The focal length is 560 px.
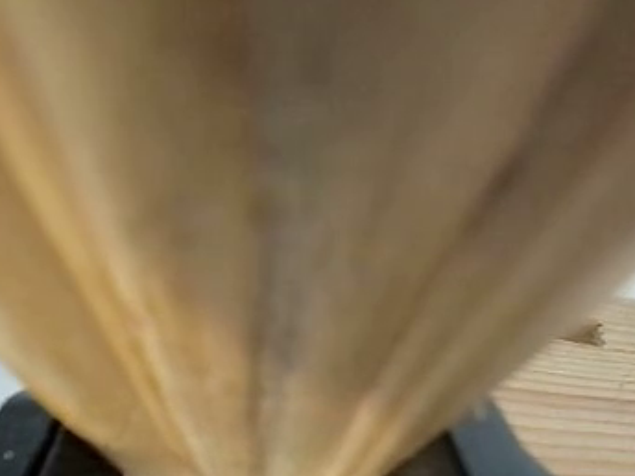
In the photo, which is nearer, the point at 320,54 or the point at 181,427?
the point at 320,54

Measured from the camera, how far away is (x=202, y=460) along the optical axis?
0.219 feet

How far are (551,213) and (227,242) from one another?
27mm

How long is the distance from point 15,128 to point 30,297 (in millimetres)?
18

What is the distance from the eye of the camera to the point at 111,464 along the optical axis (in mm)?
72

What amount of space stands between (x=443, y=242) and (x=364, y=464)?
3.6cm

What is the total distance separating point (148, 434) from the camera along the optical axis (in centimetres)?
6.4

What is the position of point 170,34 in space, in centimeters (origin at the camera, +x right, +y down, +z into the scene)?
(-1.0, -1.3, 3.8)

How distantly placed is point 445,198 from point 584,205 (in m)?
0.013

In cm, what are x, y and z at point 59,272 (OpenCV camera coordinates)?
(-2.4, 0.3, 5.1)

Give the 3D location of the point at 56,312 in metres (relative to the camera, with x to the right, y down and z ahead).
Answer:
(-0.026, 0.007, 0.053)

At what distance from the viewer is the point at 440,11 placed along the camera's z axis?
0.128 feet

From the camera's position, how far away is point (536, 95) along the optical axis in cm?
4.3

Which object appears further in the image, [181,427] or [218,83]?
[181,427]

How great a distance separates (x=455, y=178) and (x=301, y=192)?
0.47 inches

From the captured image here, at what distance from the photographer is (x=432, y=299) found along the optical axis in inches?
2.11

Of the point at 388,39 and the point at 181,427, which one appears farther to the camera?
the point at 181,427

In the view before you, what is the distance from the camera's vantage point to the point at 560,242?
52mm

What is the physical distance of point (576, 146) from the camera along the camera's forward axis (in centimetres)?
4.6

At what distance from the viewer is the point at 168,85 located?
0.040 m
